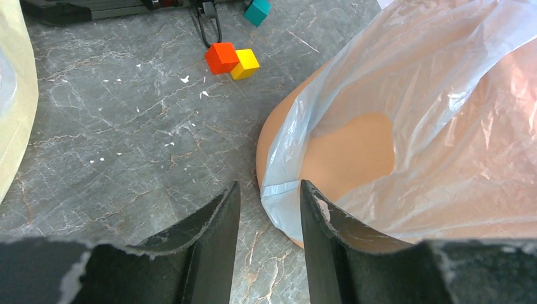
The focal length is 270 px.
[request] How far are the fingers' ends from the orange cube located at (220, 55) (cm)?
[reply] 20.4 cm
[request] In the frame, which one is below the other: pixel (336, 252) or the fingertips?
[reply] pixel (336, 252)
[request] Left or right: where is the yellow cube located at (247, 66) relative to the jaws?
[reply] left
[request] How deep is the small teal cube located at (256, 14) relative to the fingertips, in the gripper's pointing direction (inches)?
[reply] 11.8 in
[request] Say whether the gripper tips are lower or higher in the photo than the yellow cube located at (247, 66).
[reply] lower
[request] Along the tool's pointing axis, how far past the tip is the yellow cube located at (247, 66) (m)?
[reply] 0.199 m
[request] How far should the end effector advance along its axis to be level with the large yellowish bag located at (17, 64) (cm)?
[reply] 8.5 cm
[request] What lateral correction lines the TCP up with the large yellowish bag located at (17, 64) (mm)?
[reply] left 172 mm
